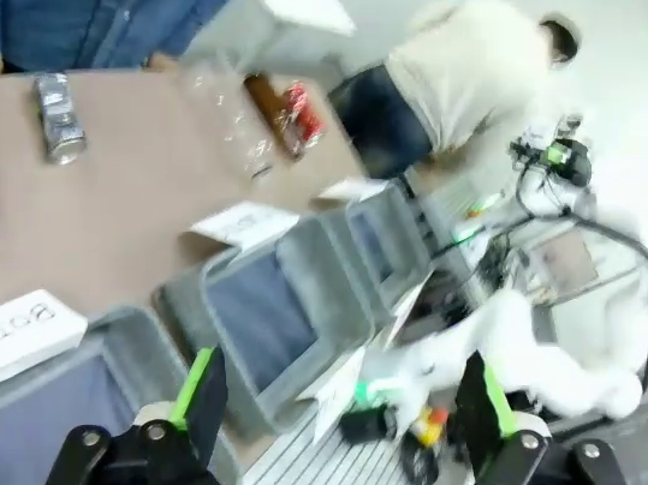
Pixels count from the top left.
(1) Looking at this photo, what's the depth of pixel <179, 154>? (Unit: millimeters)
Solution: The camera is 640 millimetres from pixel <179, 154>.
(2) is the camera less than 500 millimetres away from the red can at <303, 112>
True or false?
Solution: false
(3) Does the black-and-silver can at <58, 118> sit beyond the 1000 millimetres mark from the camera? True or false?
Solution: false
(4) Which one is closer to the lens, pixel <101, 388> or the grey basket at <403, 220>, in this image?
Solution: Pixel <101, 388>, I think.
